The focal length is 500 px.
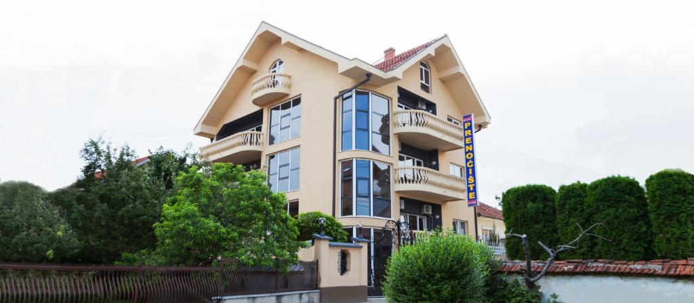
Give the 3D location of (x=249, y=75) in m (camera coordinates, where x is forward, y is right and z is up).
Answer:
(27.33, -5.33, 4.16)

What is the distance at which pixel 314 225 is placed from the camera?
16.9 m

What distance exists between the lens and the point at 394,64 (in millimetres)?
23281

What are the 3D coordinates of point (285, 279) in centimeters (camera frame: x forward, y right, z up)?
(1381, -170, -355)

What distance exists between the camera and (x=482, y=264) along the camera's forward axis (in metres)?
10.7

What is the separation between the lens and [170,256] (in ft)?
43.5

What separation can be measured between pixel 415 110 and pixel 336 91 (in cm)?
370

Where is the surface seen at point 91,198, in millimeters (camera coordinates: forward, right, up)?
(15148, -7757, -1442)

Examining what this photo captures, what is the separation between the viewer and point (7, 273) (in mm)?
8273

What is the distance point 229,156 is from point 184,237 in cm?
1277

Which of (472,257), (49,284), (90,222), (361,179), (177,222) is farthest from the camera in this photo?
(361,179)

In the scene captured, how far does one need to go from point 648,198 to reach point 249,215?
31.7ft

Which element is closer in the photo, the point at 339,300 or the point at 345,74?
the point at 339,300

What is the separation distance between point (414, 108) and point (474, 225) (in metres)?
6.99

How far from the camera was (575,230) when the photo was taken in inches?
455

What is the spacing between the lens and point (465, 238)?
38.4ft

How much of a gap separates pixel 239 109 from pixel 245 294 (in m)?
16.5

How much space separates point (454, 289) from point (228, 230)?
20.2 feet

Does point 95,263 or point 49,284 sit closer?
point 49,284

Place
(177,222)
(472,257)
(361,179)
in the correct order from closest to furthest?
(472,257)
(177,222)
(361,179)

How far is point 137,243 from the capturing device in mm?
15836

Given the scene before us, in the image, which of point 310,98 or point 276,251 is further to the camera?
point 310,98

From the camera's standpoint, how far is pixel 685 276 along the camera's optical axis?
8789 mm
